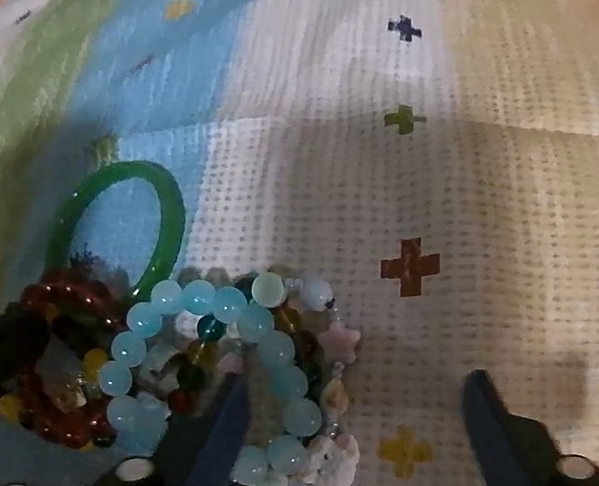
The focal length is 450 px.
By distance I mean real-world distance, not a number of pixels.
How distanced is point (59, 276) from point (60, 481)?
0.083m

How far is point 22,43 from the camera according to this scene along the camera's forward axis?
0.287 m

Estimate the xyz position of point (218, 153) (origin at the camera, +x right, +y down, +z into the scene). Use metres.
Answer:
(-0.034, -0.037, 0.181)

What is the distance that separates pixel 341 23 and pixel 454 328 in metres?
0.151

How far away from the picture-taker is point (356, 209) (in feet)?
0.511

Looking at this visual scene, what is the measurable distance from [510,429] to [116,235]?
163 mm

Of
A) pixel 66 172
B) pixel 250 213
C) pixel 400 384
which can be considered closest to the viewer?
pixel 400 384

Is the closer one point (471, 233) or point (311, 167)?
point (471, 233)

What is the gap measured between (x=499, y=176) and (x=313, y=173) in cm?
6.8

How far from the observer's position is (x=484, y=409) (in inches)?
3.60

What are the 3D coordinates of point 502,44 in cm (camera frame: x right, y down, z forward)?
(8.9, -9.3, 17.5)

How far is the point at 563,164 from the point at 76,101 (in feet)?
0.816

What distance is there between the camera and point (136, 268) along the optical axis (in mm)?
171

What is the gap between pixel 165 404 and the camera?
14.0cm

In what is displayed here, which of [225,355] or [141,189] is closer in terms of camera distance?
[225,355]

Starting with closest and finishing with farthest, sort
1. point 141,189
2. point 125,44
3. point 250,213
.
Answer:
point 250,213, point 141,189, point 125,44

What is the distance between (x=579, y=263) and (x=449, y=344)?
0.179 ft

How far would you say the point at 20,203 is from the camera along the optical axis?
0.208 metres

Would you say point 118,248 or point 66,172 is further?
point 66,172

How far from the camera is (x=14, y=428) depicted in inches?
6.15

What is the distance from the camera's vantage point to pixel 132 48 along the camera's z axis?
236mm

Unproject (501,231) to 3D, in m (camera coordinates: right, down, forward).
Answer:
(0.067, -0.004, 0.140)

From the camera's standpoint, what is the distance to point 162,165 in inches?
7.37
